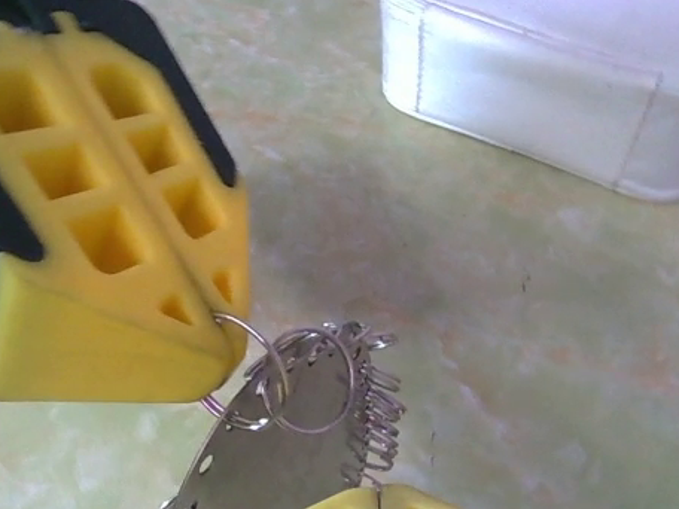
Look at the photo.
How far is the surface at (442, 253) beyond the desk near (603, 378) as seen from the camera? I'd say 6.3 centimetres.
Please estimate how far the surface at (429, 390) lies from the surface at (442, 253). It comes to 9.6 centimetres.
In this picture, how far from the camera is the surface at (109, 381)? It's 9.7 centimetres away.
